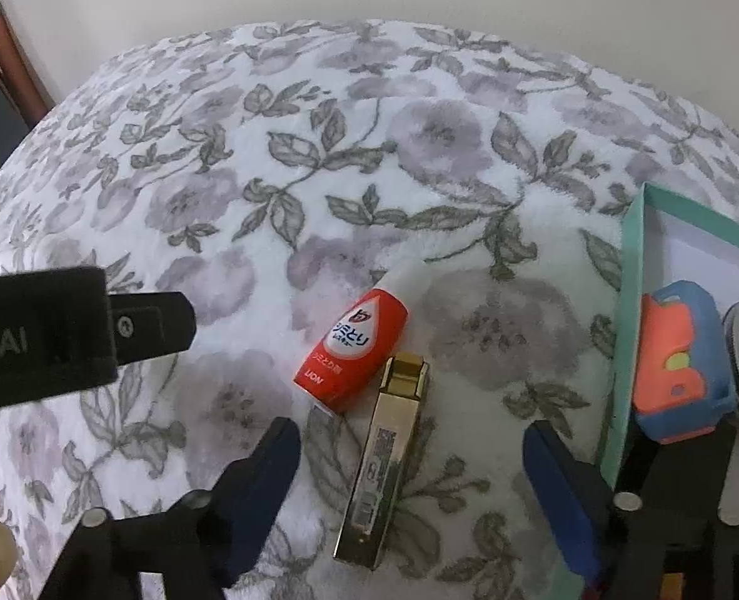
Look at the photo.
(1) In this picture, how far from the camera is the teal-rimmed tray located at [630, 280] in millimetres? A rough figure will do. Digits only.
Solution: 143
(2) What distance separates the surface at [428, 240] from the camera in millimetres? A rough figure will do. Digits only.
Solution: 189
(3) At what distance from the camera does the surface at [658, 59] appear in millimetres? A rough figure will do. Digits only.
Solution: 235
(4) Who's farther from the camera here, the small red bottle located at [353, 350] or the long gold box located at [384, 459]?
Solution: small red bottle
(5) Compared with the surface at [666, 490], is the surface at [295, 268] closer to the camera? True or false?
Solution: false
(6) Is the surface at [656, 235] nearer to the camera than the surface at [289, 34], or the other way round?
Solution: surface at [656, 235]
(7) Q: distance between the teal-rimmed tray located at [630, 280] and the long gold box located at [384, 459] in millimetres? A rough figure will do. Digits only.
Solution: 130
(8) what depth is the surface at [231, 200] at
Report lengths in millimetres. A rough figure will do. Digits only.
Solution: 225
